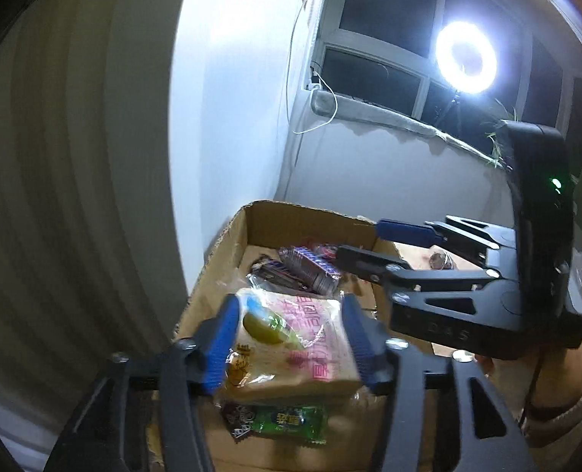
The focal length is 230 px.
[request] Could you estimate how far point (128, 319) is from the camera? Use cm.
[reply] 18
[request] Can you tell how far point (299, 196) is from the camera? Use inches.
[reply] 32
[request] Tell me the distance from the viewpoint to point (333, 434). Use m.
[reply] 0.12
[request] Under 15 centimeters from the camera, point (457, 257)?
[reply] nope
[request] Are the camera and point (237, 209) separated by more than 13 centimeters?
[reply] yep
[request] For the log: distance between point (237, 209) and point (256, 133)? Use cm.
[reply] 10
